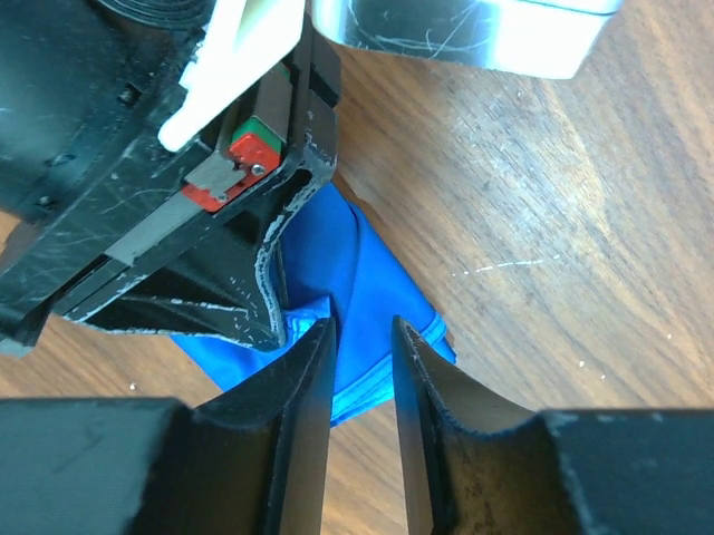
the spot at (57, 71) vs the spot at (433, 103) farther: The spot at (433, 103)
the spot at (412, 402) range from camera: 7.8 centimetres
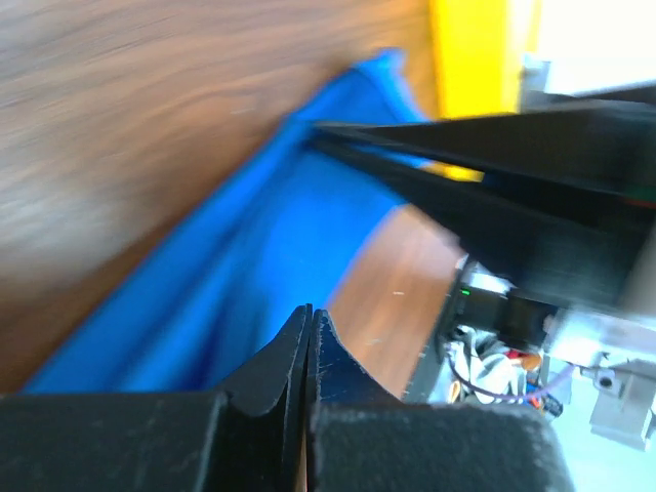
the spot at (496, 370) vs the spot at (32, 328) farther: The spot at (496, 370)
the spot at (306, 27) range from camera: 17.4 centimetres
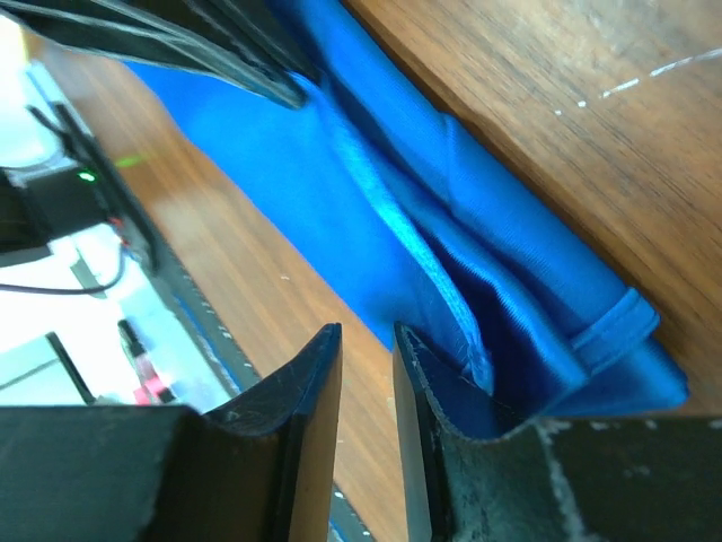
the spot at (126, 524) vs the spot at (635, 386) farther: The spot at (635, 386)
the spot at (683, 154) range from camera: 8.2 centimetres
